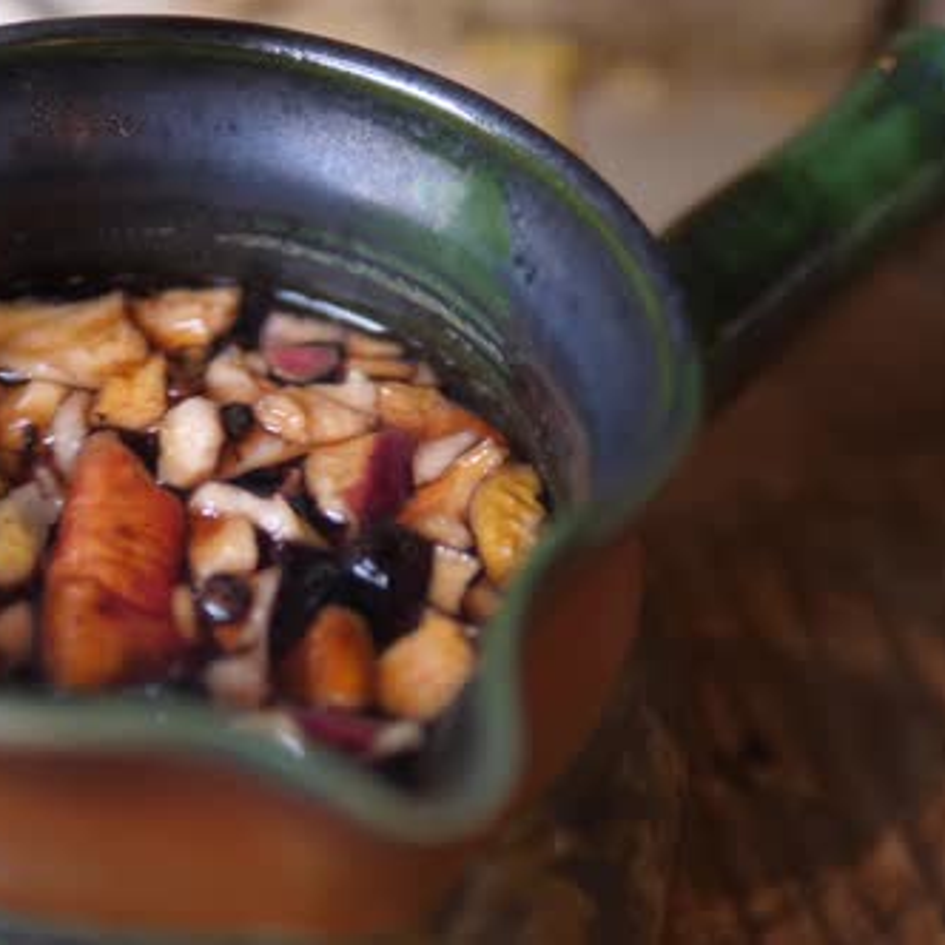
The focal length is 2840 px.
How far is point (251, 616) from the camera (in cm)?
32.8
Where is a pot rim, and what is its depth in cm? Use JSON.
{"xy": [129, 718], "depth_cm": 26.8}
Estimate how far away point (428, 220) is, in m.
0.346
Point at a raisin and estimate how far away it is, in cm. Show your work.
Position in the image: (388, 579)
Edge pixels: (385, 644), (388, 522)
Size in the image = sqrt((388 - 385)^2 + (644 - 522)^2) = 122 px
True size: about 1.4 cm
Depth = focal length * true size / size in the image = 2840 * 1.4 / 122 = 32.6 cm
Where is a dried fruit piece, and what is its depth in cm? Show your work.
Position in the image: (112, 576)
Edge pixels: (106, 687), (120, 442)
Size in the image = sqrt((120 - 106)^2 + (687 - 442)^2) = 245 px
True size: about 2.8 cm
Depth = focal length * true size / size in the image = 2840 * 2.8 / 245 = 32.5 cm
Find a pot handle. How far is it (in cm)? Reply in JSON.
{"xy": [841, 194], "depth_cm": 36.4}
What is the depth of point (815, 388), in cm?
47.9
